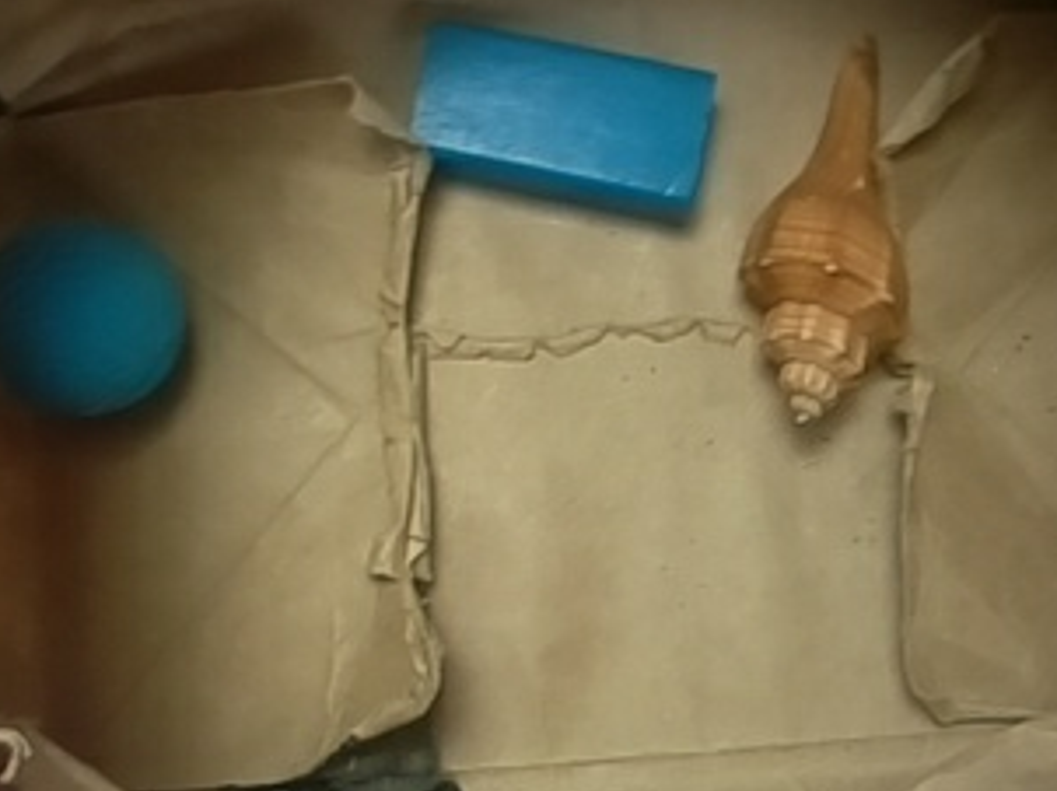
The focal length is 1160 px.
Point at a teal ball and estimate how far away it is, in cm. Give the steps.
Pixel: (82, 323)
Opposite edges: (82, 218), (82, 418)
Apparent size = 418 − 218 = 200 px
Actual size ≈ 4.1 cm
Distance from the camera = focal length × actual size / apparent size = 1160 × 4.1 / 200 = 23.8 cm
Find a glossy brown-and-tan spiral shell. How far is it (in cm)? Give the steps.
Pixel: (827, 257)
Opposite edges: (745, 247), (894, 227)
Apparent size = √((894 − 745)² + (247 − 227)²) = 150 px
Actual size ≈ 3.0 cm
Distance from the camera = focal length × actual size / apparent size = 1160 × 3.0 / 150 = 23.2 cm
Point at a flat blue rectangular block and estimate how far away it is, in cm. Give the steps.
Pixel: (568, 117)
Opposite edges: (413, 90), (707, 152)
Apparent size = √((707 − 413)² + (152 − 90)²) = 300 px
Actual size ≈ 6.4 cm
Distance from the camera = focal length × actual size / apparent size = 1160 × 6.4 / 300 = 24.7 cm
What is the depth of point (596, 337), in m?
0.259
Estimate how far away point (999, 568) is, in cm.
24.9
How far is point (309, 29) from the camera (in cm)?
25.7
